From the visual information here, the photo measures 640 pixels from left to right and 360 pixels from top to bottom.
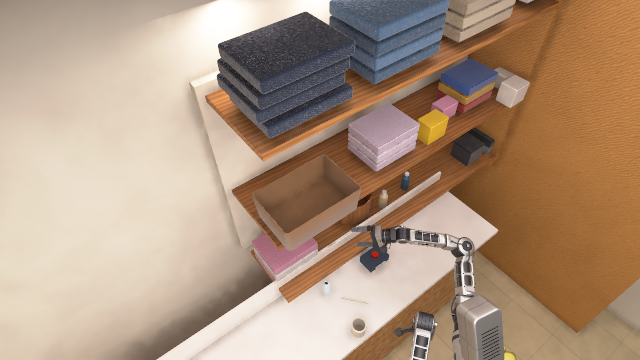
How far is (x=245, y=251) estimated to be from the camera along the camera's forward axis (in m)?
2.29

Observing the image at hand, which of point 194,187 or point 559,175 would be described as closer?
point 194,187

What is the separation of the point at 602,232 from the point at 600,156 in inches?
19.25

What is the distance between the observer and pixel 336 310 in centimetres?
205.2

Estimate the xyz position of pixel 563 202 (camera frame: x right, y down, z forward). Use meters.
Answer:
(1.459, 0.135, 2.437)

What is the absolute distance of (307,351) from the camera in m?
1.92

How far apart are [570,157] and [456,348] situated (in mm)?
1329

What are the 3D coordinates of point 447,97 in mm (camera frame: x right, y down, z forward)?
(668, -432, 2130)

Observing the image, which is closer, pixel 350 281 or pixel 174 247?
pixel 174 247

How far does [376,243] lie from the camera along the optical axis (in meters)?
1.85

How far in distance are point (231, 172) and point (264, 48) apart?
0.72 metres

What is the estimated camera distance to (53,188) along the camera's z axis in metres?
1.36

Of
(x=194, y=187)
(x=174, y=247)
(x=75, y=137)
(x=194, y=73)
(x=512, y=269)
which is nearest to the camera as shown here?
(x=75, y=137)

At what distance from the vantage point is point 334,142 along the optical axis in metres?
2.05

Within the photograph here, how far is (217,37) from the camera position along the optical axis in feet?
4.62

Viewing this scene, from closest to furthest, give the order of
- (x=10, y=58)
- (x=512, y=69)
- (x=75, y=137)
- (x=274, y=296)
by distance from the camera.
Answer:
1. (x=10, y=58)
2. (x=75, y=137)
3. (x=274, y=296)
4. (x=512, y=69)

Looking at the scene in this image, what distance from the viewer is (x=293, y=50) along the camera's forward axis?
1.20 m

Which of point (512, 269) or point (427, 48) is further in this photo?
point (512, 269)

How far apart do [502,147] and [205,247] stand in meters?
1.92

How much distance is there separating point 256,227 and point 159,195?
611 millimetres

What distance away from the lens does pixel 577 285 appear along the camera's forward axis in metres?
2.65

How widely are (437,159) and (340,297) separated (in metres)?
1.12

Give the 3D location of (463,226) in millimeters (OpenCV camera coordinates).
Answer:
(839, 272, 2378)
